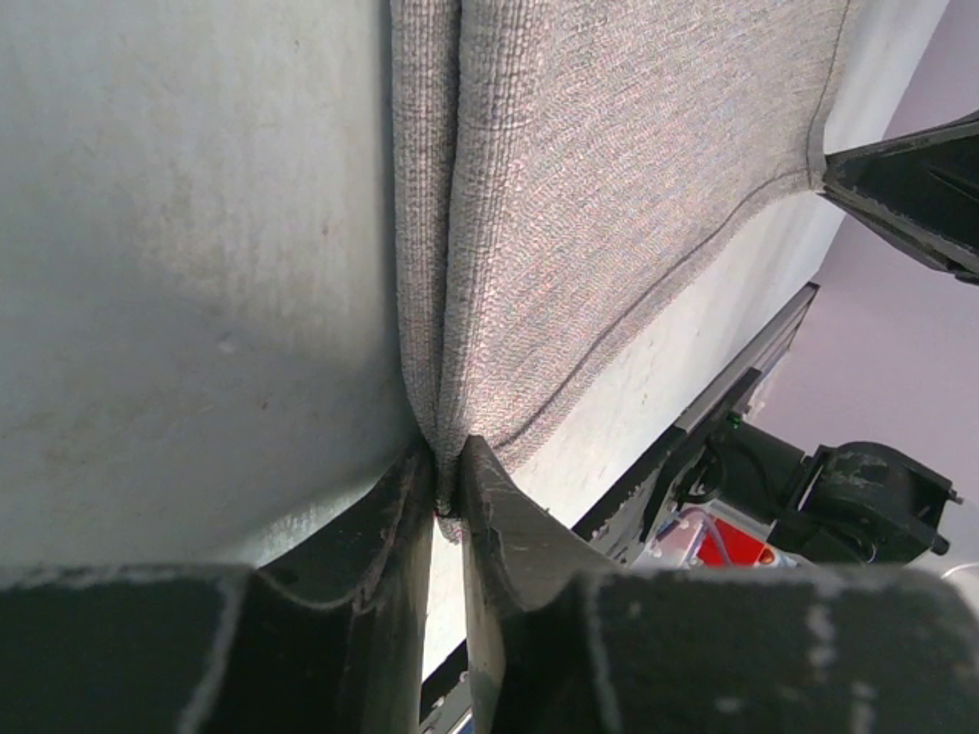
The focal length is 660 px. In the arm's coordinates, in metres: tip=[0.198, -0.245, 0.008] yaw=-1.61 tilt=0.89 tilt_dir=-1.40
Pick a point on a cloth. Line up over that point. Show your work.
Cloth: at (611, 121)
Where the gripper would land: (424, 440)
Gap right in the image: about 0.060 m
Gap up in the image: about 0.056 m
Image right, in the arm's axes = (cos(yaw), sin(yaw)) = (cos(-1.61), sin(-1.61)) = (-0.039, -0.999)
Image up, in the arm's axes = (-sin(yaw), cos(yaw)) = (0.999, -0.039)
Move = gap right * image right + gap up * image up = 0.060 * (-0.039, -0.999) + 0.056 * (0.999, -0.039) = (0.054, -0.062) m
New position = tip + move = (0.198, -0.245) + (0.054, -0.062) = (0.252, -0.307) m
Length of the move = sqrt(0.054^2 + (-0.062)^2) = 0.082 m
Lined up before moving (within 0.02 m)? 0.082 >= 0.02, so no
